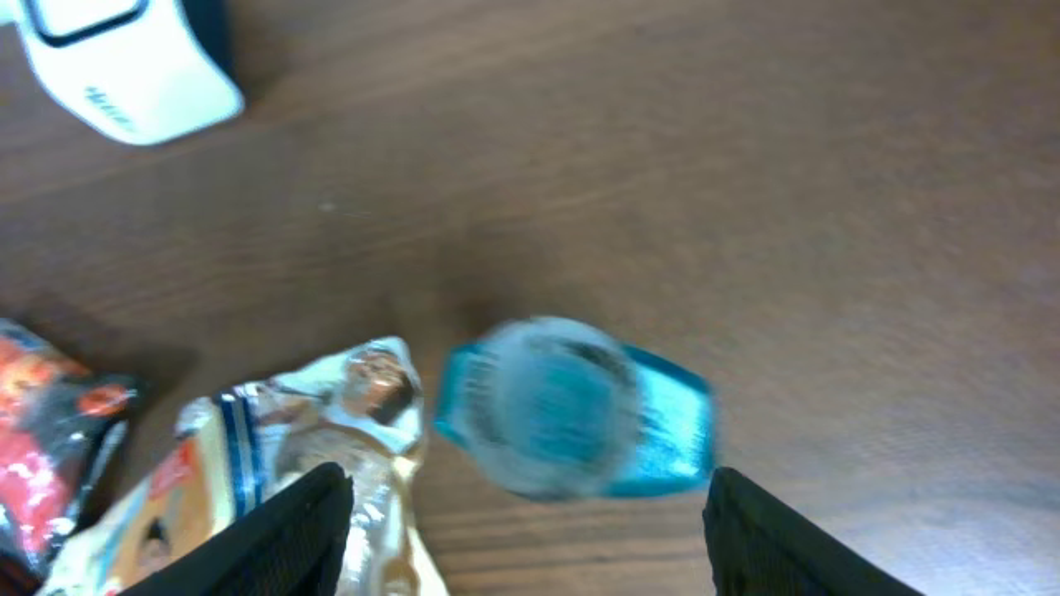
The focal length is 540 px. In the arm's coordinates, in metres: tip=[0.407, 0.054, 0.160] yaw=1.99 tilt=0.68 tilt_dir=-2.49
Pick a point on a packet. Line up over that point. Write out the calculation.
Packet: pixel (63, 404)
Where the gripper would land: (591, 451)
Offset right in the picture ≈ -0.272 m
Offset up in the picture ≈ 0.021 m
Picture right, in the arm's axes = (cos(yaw), sin(yaw)) = (cos(1.99), sin(1.99)) = (-0.407, 0.913)
Picture up, in the arm's axes = (-sin(yaw), cos(yaw)) = (-0.913, -0.407)
Move = offset right · picture right + offset up · picture up = -0.272 · (-0.407, 0.913) + 0.021 · (-0.913, -0.407) = (0.092, -0.257) m
Target = tip + move = (0.407, 0.054) + (0.092, -0.257) = (0.499, -0.203) m
Length of the move = √(0.092² + (-0.257)²) = 0.273 m
Lined up already (within 0.02 m)? 0.273 ≥ 0.02, so no
